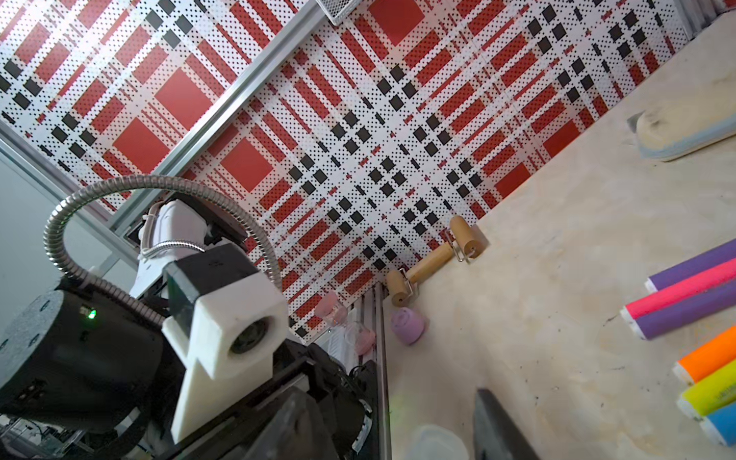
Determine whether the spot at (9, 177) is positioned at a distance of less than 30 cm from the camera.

No.

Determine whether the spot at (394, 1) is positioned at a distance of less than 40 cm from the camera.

No.

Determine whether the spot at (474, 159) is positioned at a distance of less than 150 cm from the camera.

Yes.

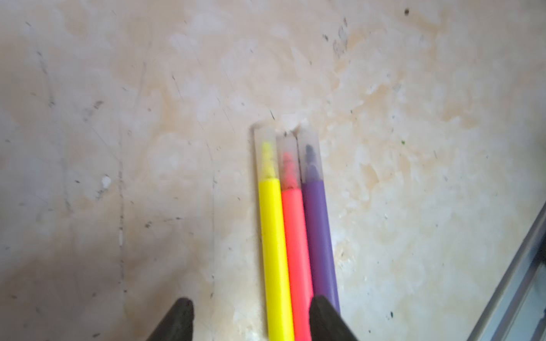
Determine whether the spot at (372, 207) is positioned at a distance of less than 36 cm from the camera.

Yes.

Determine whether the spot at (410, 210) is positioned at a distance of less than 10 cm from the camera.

No.

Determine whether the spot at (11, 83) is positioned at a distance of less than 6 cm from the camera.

No.

